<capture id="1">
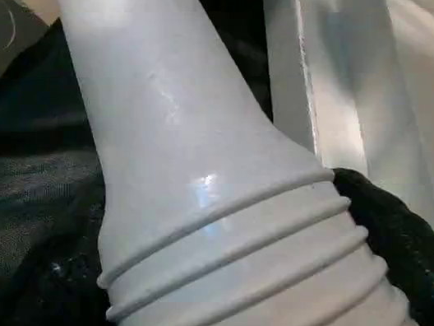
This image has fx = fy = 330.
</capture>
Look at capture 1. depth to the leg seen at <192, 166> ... 0.063m
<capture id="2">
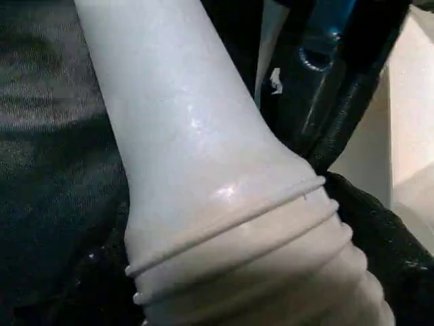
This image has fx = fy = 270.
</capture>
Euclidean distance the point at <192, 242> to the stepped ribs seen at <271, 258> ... 0.016m
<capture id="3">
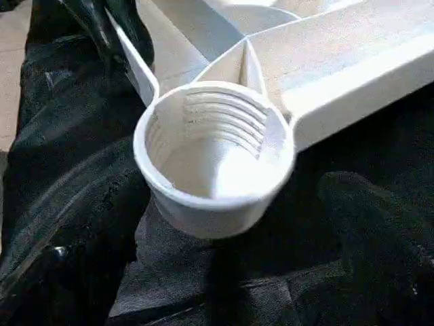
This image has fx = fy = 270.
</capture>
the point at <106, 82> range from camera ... 0.200m
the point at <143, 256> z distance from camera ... 0.135m
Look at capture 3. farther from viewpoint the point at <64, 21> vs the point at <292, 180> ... the point at <64, 21>
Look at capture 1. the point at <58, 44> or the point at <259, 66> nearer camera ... the point at <58, 44>
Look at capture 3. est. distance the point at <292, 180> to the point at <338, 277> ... 0.057m
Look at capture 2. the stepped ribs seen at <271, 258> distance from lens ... 0.054m
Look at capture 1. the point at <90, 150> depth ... 0.136m
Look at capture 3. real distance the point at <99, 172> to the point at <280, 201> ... 0.107m
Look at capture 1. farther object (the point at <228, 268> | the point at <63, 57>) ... the point at <63, 57>
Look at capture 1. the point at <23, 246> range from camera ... 0.119m
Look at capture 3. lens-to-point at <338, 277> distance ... 0.133m
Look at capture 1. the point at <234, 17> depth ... 0.190m
